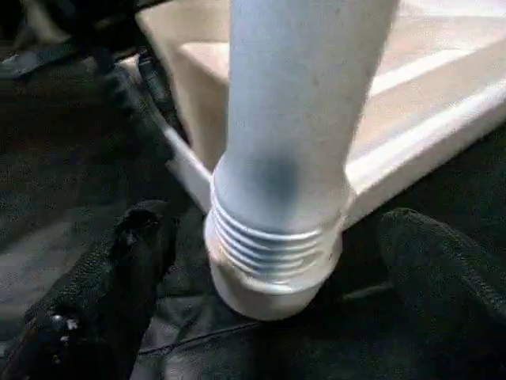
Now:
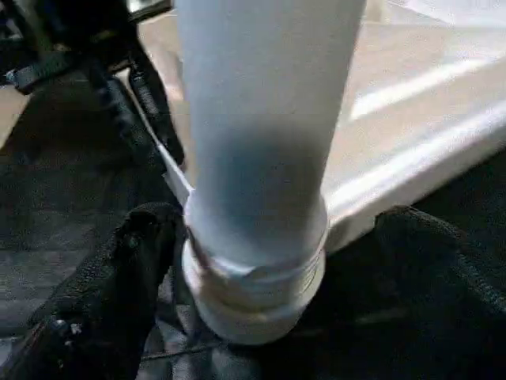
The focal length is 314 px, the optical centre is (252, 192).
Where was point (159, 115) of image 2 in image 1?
[167, 99]
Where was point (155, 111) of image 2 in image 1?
[163, 95]
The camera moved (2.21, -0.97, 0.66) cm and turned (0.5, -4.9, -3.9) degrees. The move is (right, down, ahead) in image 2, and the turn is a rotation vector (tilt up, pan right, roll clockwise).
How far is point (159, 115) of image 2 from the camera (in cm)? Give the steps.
Match in image 1: (167, 99)
Lens distortion: small
With the camera's turn undone = (167, 99) rotated by (-0.5, 4.9, 3.9) degrees = (202, 99)
Shift in x = 202 - 159 = 43 px
Pixels from centre = 202 - 252 = -50 px
Depth = (focal length * move right - pixels from centre * move ahead) / shift = (314 * 2.21 - (-50) * 0.66) / 43 = (693.94 - (-33)) / 43 = 726.94 / 43 = 16.9 cm
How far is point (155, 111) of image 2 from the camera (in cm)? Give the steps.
Match in image 1: (163, 95)
Lens distortion: small
With the camera's turn undone = (163, 95) rotated by (-0.5, 4.9, 3.9) degrees = (198, 95)
Shift in x = 198 - 155 = 43 px
Pixels from centre = 198 - 252 = -54 px
Depth = (focal length * move right - pixels from centre * move ahead) / shift = (314 * 2.21 - (-54) * 0.66) / 43 = (693.94 - (-35.64)) / 43 = 729.58 / 43 = 17.0 cm
